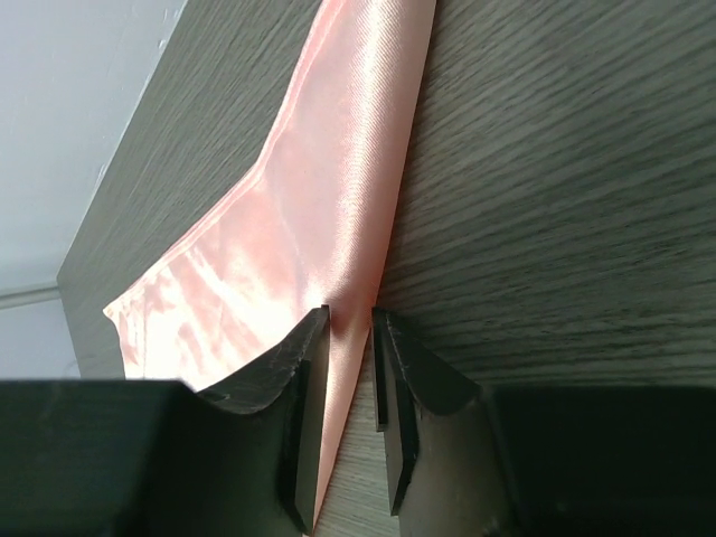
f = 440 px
What is the depth value of point 616,443? Round it. Approximately 3 cm
Find the distance between point 405,75 and the camera. Round it. Approximately 12 cm
Please compute the straight-line distance between point 616,443 and point 436,26. Round it. Approximately 12 cm
Which has the lower depth value, the napkin located at 335,168 or point 235,118? The napkin located at 335,168
Straight-line distance, point 379,385 to the napkin located at 335,168? Round it. Approximately 7 cm
Point 53,20 and point 405,75: distance? Round it. Approximately 20 cm
